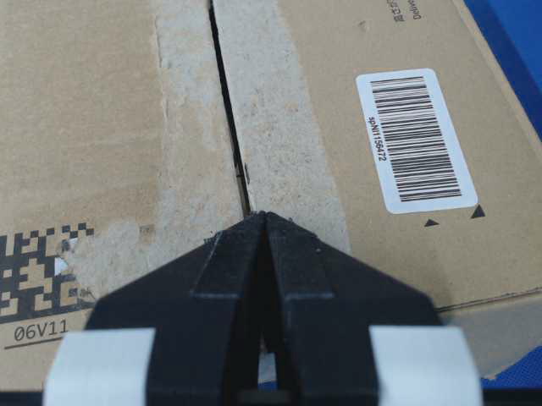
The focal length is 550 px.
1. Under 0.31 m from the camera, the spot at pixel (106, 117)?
Yes.
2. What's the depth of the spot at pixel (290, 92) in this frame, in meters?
That's 0.193 m.
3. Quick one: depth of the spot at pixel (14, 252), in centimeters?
Roughly 16.8 cm.
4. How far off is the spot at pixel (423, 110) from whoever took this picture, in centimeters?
About 18.6 cm from the camera.
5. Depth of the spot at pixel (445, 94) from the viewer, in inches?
The spot at pixel (445, 94) sits about 7.4 in away.
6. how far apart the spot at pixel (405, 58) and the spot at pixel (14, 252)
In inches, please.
Somewhere around 5.8 in.
